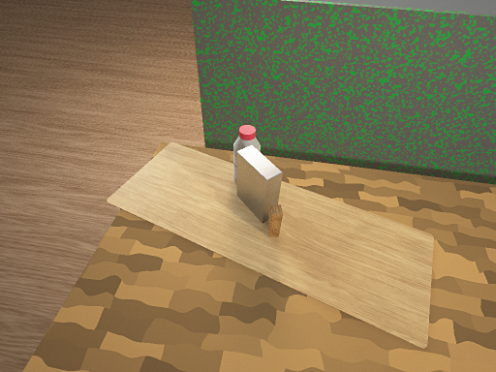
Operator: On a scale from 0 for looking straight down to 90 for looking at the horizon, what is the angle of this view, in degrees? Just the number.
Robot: 44
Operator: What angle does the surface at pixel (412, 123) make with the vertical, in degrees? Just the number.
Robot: 0
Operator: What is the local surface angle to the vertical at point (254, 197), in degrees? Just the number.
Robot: 0
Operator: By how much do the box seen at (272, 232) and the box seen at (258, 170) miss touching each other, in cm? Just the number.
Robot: 1.4
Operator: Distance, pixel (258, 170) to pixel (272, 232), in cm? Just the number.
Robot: 11.3
